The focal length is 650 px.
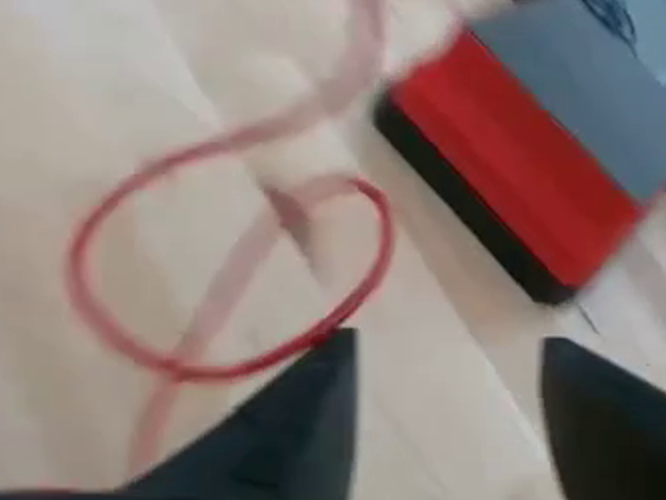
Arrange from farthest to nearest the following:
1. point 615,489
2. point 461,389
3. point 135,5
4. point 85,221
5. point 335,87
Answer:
point 335,87
point 135,5
point 461,389
point 85,221
point 615,489

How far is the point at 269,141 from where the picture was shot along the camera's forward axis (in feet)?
0.76

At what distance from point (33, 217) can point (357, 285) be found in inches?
3.77

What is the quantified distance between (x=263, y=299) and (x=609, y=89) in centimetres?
16.0

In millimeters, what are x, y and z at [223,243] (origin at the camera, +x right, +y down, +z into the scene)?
(-33, -2, 200)

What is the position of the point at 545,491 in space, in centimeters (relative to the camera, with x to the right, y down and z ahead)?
(6.7, 7.6, 19.8)

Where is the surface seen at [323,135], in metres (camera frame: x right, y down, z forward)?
(-0.003, -0.043, 0.245)

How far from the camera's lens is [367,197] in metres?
0.24

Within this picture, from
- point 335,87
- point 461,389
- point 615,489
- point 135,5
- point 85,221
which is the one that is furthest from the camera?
point 335,87

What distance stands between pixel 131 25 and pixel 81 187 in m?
0.07

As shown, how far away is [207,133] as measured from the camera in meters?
0.22

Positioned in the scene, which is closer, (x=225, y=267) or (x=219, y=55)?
(x=225, y=267)

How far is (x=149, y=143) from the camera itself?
0.688 ft

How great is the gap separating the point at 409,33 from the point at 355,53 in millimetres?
42

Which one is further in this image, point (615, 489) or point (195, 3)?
point (195, 3)

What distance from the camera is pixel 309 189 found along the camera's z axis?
22.7 cm

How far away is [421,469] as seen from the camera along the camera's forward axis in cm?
18.5

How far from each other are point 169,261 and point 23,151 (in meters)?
0.05

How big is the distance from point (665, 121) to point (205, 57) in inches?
7.25

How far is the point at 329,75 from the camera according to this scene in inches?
10.46

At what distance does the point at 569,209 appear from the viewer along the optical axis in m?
0.23

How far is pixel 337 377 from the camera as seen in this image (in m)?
0.09

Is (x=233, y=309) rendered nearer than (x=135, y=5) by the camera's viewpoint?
Yes
